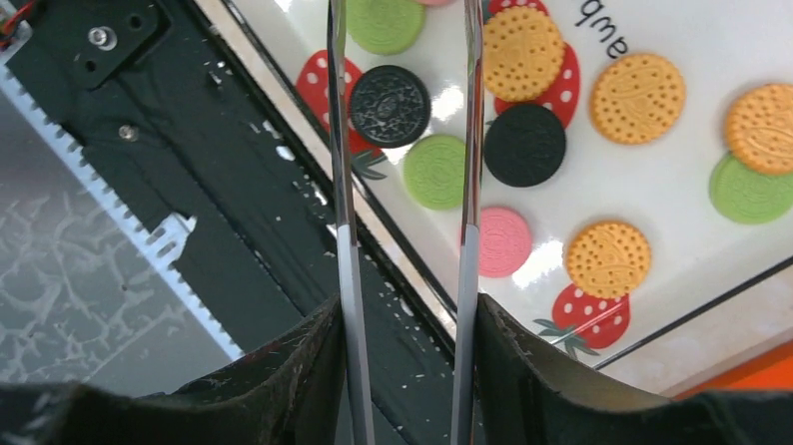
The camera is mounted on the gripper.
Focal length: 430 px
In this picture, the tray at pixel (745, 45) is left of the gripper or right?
right
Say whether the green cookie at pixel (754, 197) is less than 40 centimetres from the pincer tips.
yes
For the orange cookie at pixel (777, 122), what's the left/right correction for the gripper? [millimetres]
189 millimetres to the right
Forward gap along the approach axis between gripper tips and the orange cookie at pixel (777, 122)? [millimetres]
111 millimetres
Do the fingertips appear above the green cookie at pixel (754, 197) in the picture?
no
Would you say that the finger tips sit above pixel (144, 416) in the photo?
yes
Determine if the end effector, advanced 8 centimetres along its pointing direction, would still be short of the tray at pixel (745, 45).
yes
